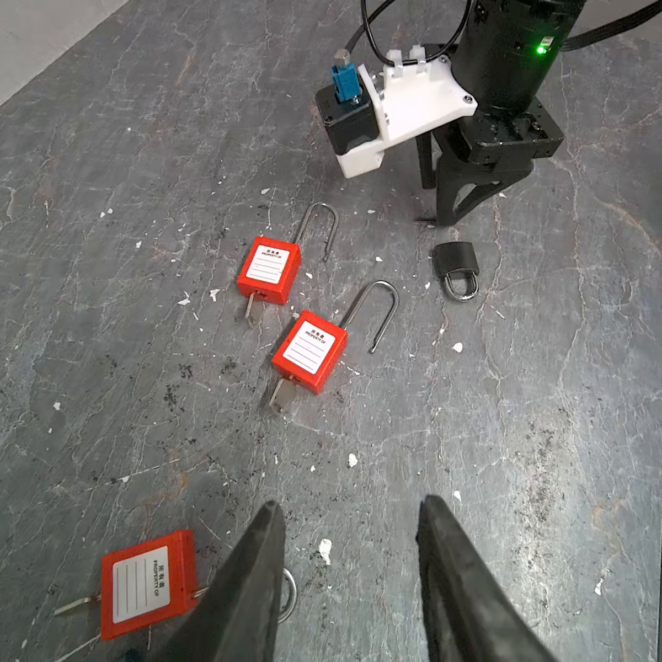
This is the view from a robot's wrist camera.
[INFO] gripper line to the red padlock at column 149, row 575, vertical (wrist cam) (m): 0.13 down
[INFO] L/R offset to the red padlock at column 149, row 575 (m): 0.11 left
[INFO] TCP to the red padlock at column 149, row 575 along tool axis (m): 0.06
